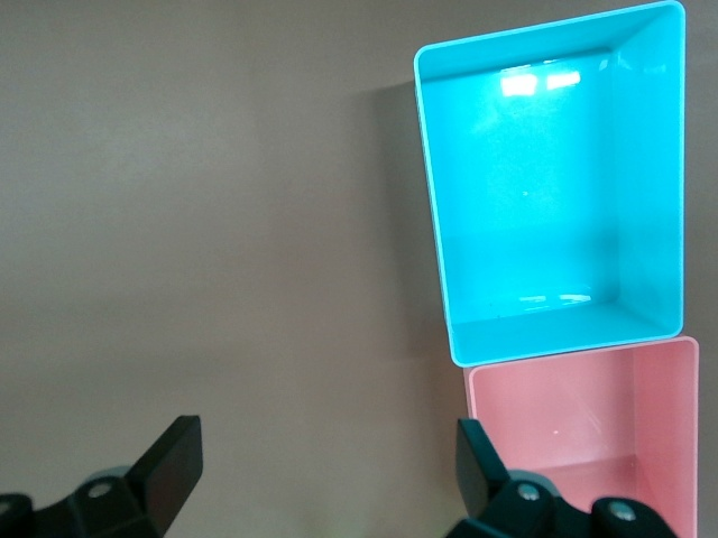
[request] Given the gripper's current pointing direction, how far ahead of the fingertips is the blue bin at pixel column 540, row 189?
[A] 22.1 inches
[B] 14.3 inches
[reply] B
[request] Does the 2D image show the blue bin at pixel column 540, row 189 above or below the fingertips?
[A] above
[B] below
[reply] A
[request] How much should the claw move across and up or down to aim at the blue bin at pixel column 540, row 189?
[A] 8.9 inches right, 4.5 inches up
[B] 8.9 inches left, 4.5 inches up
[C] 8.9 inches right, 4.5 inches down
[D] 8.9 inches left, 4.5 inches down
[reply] A
